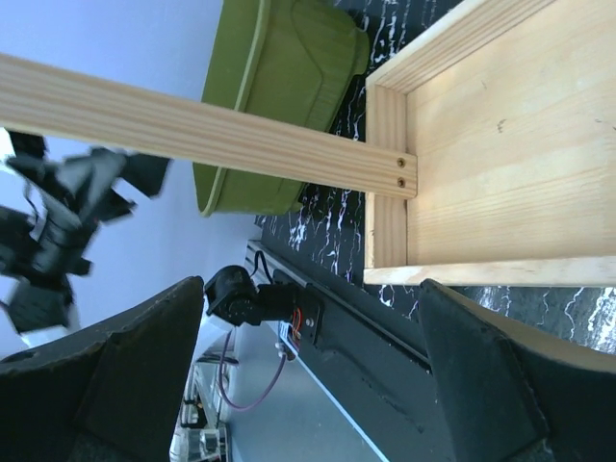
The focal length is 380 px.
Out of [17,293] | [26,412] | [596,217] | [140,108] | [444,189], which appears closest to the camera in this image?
[26,412]

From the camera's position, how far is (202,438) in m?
0.993

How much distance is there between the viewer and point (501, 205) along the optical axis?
0.318 meters

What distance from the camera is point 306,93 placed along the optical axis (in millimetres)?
507

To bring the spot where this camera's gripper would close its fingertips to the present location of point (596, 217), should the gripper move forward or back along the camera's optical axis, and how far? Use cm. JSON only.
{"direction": "forward", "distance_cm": 10.4}

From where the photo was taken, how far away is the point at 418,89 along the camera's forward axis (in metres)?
0.421

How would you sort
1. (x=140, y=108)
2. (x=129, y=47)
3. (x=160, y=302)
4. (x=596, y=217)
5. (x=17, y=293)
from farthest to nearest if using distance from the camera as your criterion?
(x=129, y=47) > (x=17, y=293) > (x=140, y=108) > (x=596, y=217) > (x=160, y=302)

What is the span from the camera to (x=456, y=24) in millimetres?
323

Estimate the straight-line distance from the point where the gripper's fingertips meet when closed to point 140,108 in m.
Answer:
0.219

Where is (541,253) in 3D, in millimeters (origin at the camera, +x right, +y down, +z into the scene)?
(175, 14, 284)

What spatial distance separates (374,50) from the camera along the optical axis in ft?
1.694

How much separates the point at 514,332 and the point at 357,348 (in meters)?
0.421

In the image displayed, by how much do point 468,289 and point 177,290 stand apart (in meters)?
0.293

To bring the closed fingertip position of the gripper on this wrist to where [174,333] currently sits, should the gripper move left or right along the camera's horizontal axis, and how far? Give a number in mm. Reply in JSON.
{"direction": "left", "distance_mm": 42}

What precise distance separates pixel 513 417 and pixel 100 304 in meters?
0.908

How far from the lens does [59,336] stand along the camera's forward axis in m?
0.485

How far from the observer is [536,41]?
30.1 centimetres

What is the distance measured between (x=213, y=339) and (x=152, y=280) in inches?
12.60

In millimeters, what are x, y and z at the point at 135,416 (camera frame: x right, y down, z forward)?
(-44, 46, 94)

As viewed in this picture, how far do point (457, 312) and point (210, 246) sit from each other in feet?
2.751

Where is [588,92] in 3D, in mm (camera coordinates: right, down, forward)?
(196, -101, 264)

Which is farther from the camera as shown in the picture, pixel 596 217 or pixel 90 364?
pixel 596 217

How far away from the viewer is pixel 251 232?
0.923 metres

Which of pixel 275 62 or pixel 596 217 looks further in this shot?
pixel 275 62

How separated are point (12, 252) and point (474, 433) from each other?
518 millimetres

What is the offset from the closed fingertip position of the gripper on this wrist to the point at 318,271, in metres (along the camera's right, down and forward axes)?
(0.012, 0.040, 0.456)
